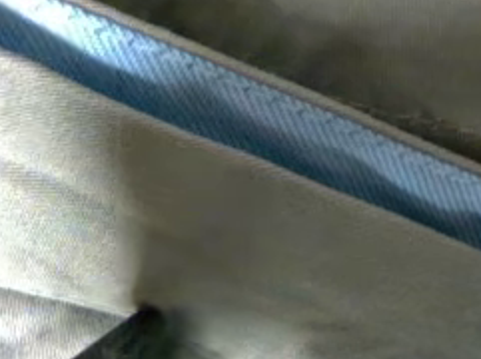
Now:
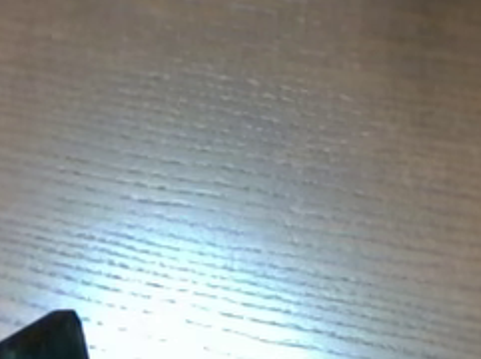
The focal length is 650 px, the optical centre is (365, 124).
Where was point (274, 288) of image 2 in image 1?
out of view
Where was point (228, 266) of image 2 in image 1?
out of view
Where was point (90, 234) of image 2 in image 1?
out of view
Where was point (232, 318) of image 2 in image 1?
out of view
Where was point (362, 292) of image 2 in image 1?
out of view
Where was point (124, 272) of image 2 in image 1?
out of view
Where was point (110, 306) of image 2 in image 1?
out of view
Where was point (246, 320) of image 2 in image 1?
out of view
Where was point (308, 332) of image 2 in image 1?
out of view
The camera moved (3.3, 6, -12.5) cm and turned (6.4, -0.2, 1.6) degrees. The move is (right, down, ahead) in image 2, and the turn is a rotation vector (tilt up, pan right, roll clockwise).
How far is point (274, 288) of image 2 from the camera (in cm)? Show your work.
Match in image 1: out of view, so can't triangulate
Estimated depth ≈ 23.3 cm
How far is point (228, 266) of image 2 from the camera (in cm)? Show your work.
Match in image 1: out of view, so can't triangulate
Estimated depth ≈ 23.3 cm
